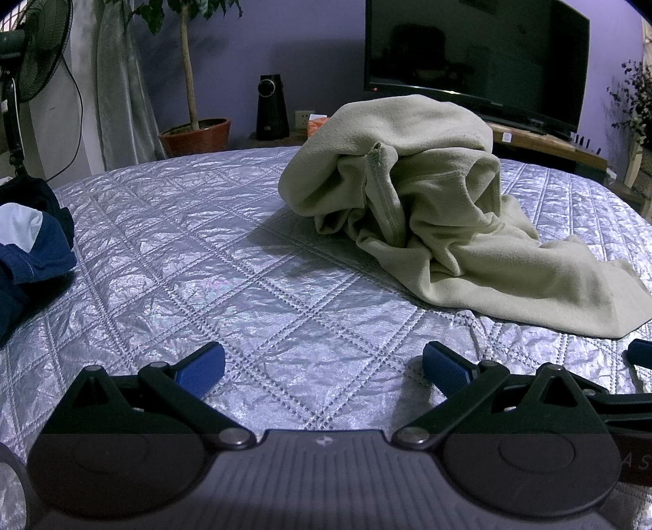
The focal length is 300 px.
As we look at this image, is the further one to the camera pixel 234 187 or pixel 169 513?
pixel 234 187

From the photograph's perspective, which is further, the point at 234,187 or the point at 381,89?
the point at 381,89

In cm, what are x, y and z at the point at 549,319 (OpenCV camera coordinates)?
(13.7, 2.1, 15.4)

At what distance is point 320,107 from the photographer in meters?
0.852

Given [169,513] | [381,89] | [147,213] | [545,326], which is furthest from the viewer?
[381,89]

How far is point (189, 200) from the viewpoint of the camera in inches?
11.32

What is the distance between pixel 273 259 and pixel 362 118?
0.110m

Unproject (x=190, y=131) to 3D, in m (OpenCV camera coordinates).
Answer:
(-0.339, -0.374, 0.636)

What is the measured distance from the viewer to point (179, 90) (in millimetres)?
776

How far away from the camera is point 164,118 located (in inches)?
32.43

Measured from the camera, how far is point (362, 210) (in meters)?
0.198

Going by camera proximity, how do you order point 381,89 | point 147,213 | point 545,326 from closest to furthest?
point 545,326 < point 147,213 < point 381,89

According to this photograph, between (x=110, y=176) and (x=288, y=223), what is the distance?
35.6cm

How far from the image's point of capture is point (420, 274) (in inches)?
6.82

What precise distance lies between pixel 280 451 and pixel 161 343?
12.6cm

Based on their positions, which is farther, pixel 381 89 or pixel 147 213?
pixel 381 89

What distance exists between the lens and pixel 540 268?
0.519 feet

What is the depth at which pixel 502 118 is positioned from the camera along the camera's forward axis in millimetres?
699

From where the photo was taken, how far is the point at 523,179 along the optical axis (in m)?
0.331

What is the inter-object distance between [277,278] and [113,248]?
0.164m

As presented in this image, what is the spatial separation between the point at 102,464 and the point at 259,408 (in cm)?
8.6

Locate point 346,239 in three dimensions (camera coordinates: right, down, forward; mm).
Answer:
(13, -34, 228)

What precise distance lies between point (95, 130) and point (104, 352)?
0.744m
